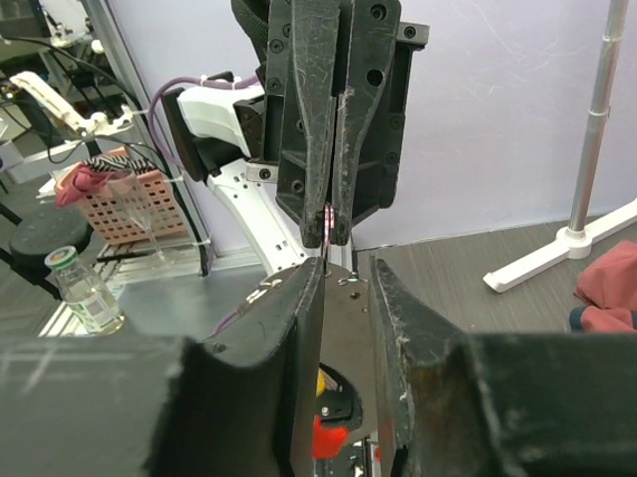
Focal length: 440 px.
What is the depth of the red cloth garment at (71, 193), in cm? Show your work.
Actual span: about 10.1 cm
Endpoints: (59, 206), (94, 171)
Span in pixels = sqrt((94 - 59)^2 + (206 - 171)^2) = 49 px
Depth = focal length * actual span / span in pixels = 440 * 10.1 / 49 = 90.7 cm
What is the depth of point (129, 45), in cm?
67.2
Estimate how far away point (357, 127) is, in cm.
17.6
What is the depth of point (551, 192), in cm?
86.3
